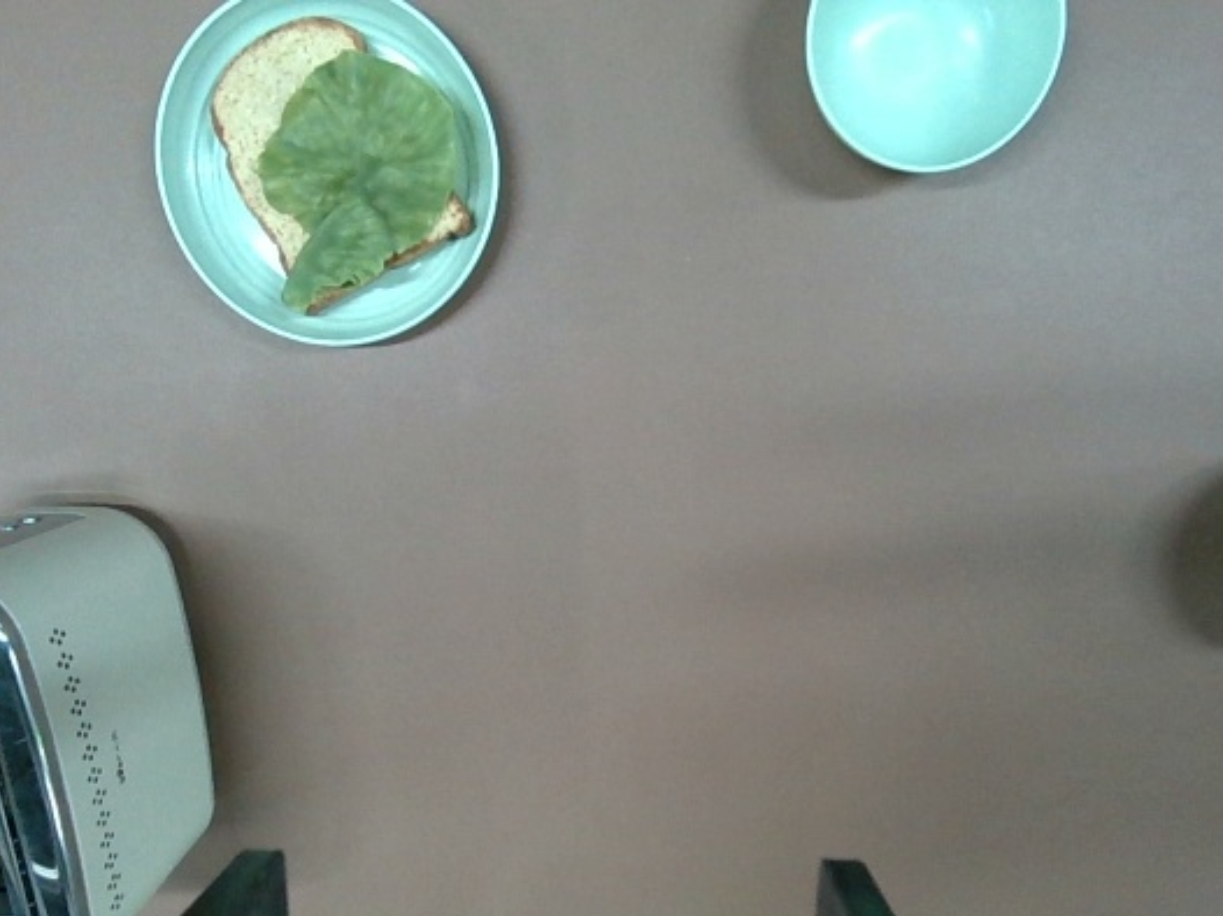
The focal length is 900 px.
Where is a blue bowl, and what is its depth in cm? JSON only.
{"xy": [924, 82], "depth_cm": 51.2}
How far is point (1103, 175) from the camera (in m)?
0.53
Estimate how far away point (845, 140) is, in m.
0.48
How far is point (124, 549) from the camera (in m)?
0.55
